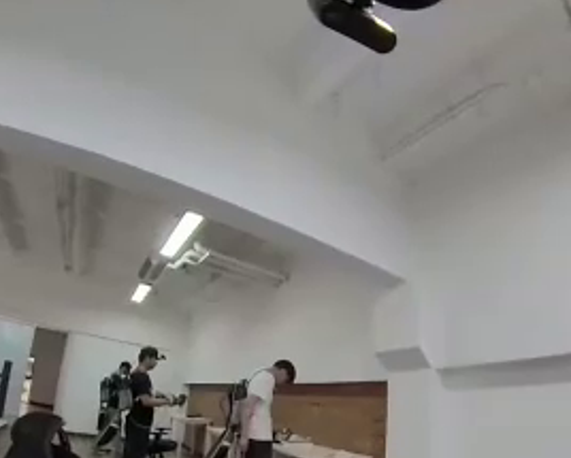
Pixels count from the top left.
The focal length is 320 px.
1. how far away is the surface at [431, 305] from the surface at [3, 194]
Just about 5.12 m.
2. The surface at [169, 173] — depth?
Roughly 1.43 m from the viewpoint.
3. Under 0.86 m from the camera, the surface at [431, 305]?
No
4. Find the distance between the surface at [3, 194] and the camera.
I'd say 3.54 m.
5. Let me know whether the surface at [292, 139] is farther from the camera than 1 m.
Yes
